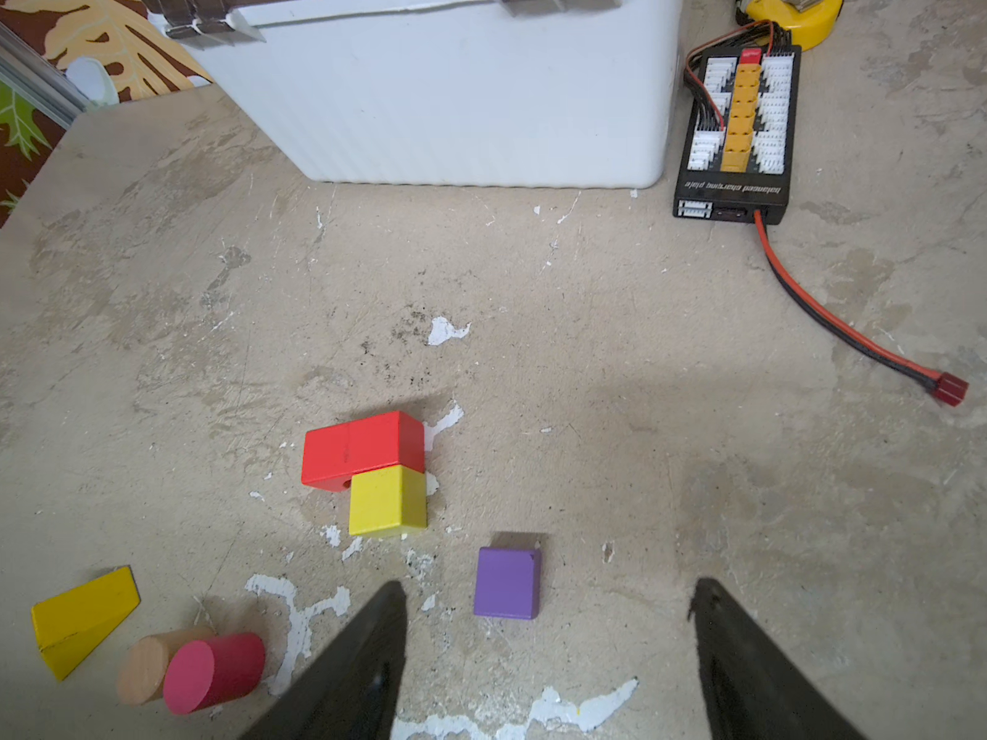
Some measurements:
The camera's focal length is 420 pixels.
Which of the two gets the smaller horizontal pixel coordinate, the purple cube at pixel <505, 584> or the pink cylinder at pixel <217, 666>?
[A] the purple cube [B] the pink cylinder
[B] the pink cylinder
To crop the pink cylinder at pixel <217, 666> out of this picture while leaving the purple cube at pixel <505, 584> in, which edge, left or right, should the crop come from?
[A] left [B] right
[A] left
